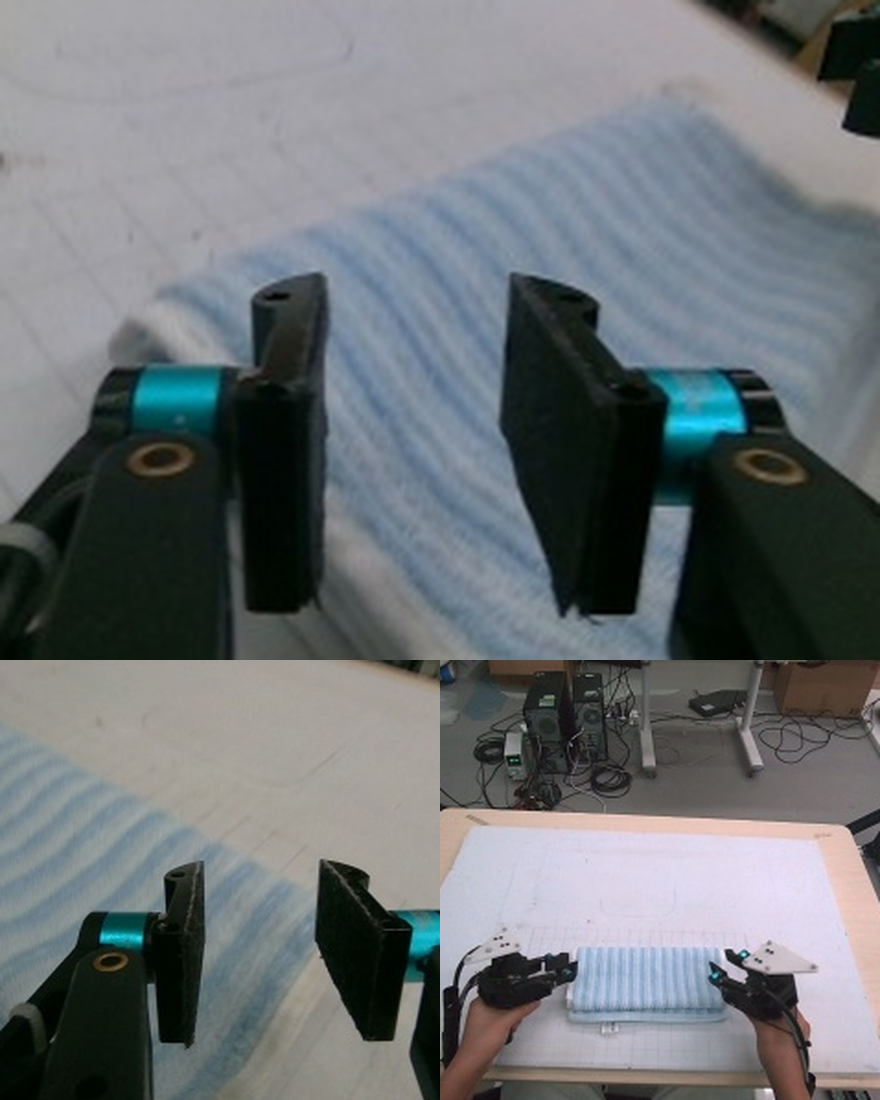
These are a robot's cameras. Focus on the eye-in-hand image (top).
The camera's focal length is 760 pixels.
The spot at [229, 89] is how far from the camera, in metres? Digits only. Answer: 0.240
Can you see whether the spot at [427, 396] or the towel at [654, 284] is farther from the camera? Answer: towel at [654, 284]
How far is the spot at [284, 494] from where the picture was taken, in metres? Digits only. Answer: 0.073
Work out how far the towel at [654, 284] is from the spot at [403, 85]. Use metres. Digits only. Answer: 0.121
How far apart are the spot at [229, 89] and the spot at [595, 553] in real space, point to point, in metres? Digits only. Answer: 0.209
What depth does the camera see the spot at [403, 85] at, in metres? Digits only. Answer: 0.294
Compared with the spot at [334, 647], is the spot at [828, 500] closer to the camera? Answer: yes
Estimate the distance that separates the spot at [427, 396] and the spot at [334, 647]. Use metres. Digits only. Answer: 0.064
